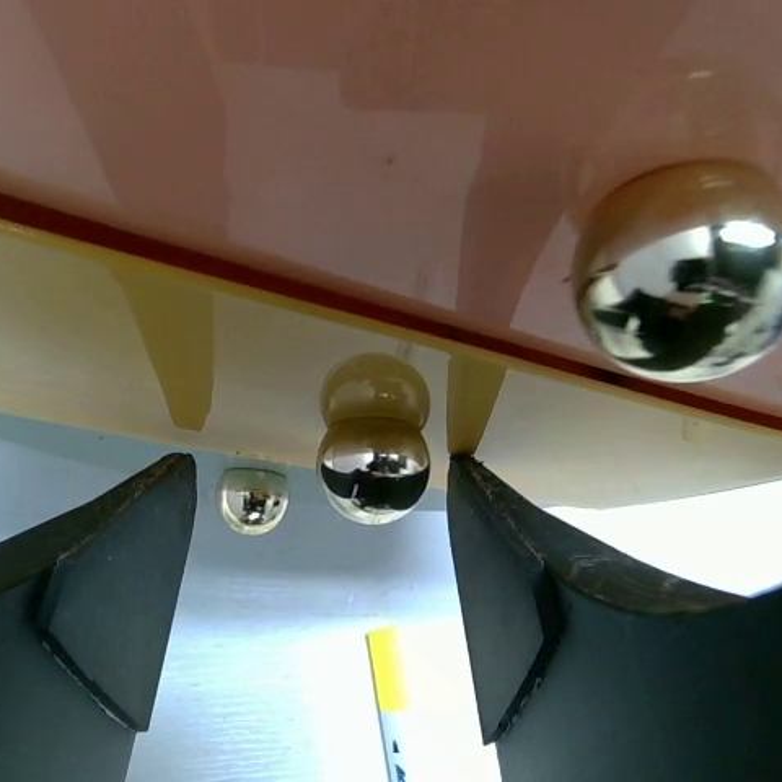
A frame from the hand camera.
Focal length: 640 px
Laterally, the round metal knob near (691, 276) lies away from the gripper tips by 4.0cm to the right.
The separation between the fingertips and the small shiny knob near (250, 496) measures 5.1cm.
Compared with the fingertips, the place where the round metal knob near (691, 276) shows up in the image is higher.
